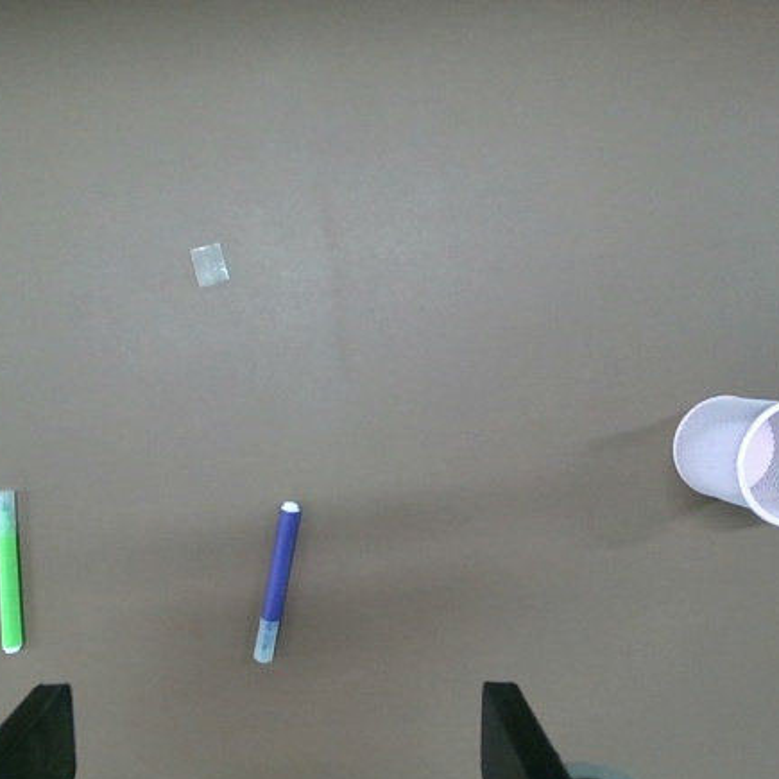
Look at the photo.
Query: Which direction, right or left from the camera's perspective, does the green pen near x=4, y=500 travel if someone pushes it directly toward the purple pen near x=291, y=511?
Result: right
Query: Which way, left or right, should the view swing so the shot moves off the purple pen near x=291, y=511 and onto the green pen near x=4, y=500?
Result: left
